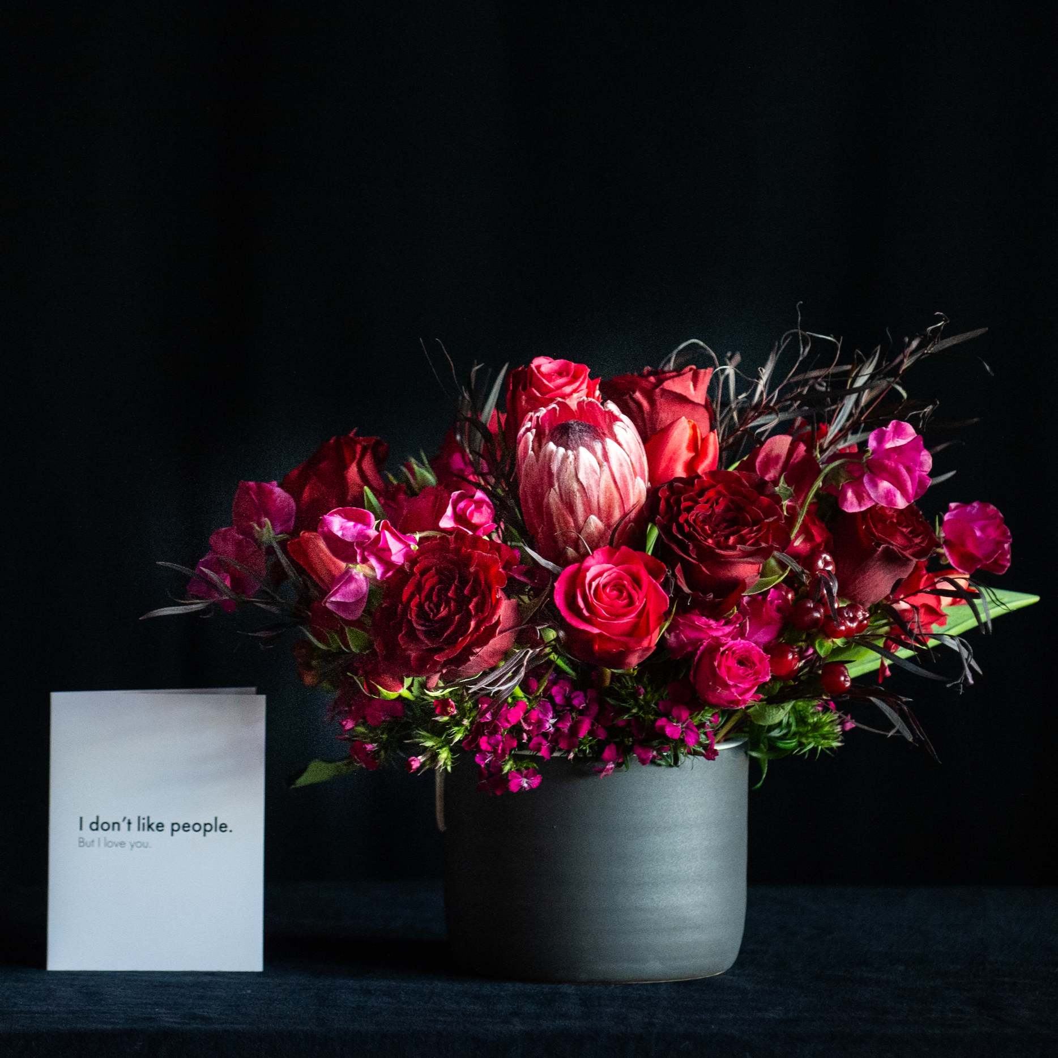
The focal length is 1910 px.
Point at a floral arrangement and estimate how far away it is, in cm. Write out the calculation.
Location: (622, 567)
Edges: (152, 611), (1003, 523)
Apparent size = sqrt((1003 - 152)^2 + (611 - 523)^2) = 856 px
Actual size ≈ 41.5 cm
Distance = focal length * actual size / apparent size = 1910 * 41.5 / 856 = 92.6 cm
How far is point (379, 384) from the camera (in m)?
1.347
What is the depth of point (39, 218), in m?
1.326
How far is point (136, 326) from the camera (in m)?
1.328
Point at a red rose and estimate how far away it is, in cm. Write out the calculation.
Location: (448, 609)
Edges: (392, 673), (503, 544)
Apparent size = sqrt((503 - 392)^2 + (673 - 544)^2) = 170 px
Actual size ≈ 7.8 cm
Distance = focal length * actual size / apparent size = 1910 * 7.8 / 170 = 87.6 cm
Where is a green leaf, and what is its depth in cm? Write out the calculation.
Location: (952, 628)
Edges: (832, 660), (1039, 597)
Apparent size = sqrt((1039 - 832)^2 + (660 - 597)^2) = 216 px
Actual size ≈ 11.5 cm
Distance = focal length * actual size / apparent size = 1910 * 11.5 / 216 = 101.7 cm
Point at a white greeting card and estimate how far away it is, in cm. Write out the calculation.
Location: (156, 830)
Edges: (149, 969), (164, 692)
Apparent size = sqrt((164 - 149)^2 + (969 - 692)^2) = 277 px
Actual size ≈ 14.5 cm
Distance = focal length * actual size / apparent size = 1910 * 14.5 / 277 = 100.0 cm
